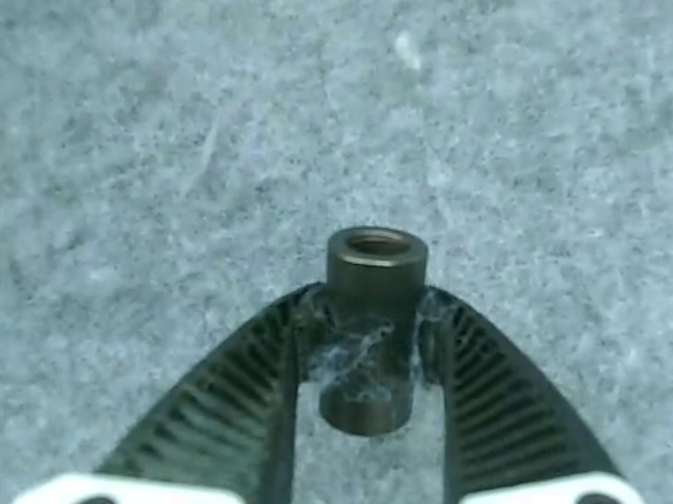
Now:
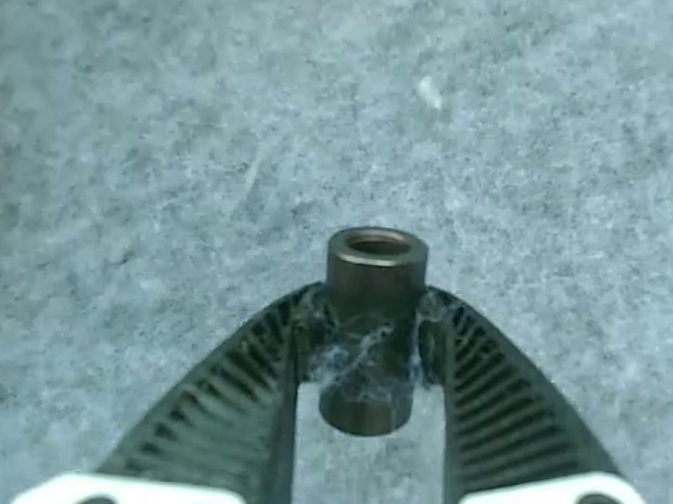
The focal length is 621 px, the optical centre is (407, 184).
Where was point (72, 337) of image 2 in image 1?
[20, 330]
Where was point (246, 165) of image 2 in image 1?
[202, 136]
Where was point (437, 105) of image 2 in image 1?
[416, 65]
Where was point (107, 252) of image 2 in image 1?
[50, 236]
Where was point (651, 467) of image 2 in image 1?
[650, 455]
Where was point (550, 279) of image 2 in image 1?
[544, 260]
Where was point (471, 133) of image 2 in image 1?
[456, 97]
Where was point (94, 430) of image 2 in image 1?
[53, 427]
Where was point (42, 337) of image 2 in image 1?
out of view
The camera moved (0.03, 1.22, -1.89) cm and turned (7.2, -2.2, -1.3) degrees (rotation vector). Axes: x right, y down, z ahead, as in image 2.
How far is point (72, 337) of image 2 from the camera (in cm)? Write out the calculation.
Match in image 1: (20, 330)
Lens distortion: small
Without the rotation = (20, 330) rotated by (-7.2, 2.2, 1.3) degrees = (35, 402)
Disparity in y = 402 − 337 = 65 px
Pixels from centre = 402 − 184 = 218 px
Depth = (focal length × move down − pixels from centre × move ahead) ÷ disparity = (621 × 1.22 − 218 × (-1.89)) ÷ 65 = (757.62 − (-412.02)) ÷ 65 = 1169.64 ÷ 65 = 18.0 cm
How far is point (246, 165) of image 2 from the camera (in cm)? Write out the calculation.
Match in image 1: (202, 136)
Lens distortion: small
Without the rotation = (202, 136) rotated by (-7.2, 2.2, 1.3) degrees = (229, 210)
Disparity in y = 210 − 165 = 45 px
Pixels from centre = 210 − 184 = 26 px
Depth = (focal length × move down − pixels from centre × move ahead) ÷ disparity = (621 × 1.22 − 26 × (-1.89)) ÷ 45 = (757.62 − (-49.14)) ÷ 45 = 806.76 ÷ 45 = 17.9 cm
